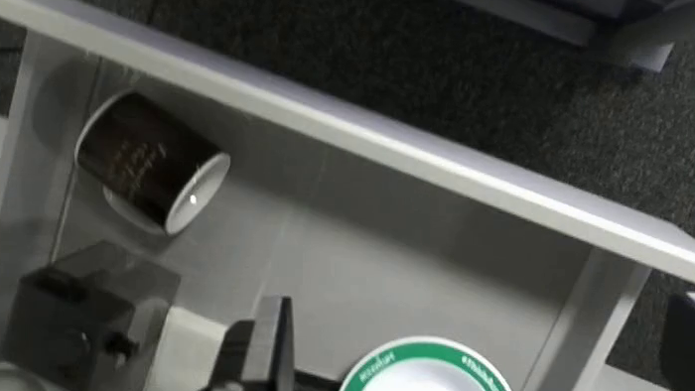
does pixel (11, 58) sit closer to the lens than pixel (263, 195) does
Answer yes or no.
no
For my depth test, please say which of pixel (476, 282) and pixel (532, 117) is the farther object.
pixel (532, 117)
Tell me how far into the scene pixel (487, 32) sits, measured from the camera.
125.8 cm
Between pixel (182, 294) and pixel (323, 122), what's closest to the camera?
pixel (323, 122)
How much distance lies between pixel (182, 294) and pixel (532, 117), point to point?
82.6 cm
